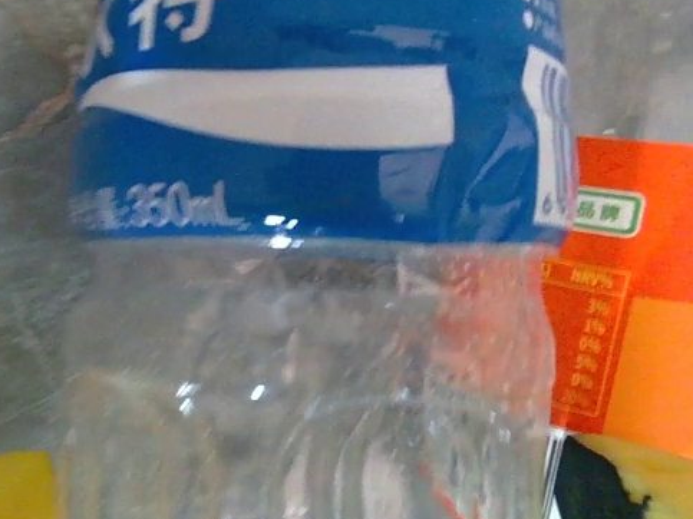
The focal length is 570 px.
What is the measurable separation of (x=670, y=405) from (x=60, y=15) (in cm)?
11.7

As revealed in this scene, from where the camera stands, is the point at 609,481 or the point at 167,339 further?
the point at 609,481

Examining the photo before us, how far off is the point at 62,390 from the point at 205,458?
2.65 inches

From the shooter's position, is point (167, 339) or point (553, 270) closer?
point (167, 339)

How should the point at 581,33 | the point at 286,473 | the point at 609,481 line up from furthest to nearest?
the point at 581,33
the point at 609,481
the point at 286,473

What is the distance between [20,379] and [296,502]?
0.242 ft

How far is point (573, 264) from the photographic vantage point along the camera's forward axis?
9.2 cm

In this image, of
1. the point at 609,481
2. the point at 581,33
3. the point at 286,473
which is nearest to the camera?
the point at 286,473

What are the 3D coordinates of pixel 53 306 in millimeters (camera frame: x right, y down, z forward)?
(-54, 9, 100)

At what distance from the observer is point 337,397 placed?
52 mm

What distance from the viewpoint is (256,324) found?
52mm

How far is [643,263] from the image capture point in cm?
8.9

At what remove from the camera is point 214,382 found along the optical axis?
0.051m

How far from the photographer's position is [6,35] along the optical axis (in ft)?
0.283

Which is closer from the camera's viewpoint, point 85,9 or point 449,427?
point 449,427

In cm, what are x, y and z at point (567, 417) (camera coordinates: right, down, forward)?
(3.6, 2.6, 9.7)

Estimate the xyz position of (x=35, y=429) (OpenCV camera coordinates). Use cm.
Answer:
(-6.0, 3.3, 10.3)

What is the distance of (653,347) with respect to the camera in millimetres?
91

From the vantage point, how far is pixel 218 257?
54mm

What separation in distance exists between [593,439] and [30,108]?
10.5cm

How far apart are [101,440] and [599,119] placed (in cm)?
14.1

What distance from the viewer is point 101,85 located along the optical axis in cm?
5.9

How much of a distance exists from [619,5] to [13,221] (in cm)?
14.6
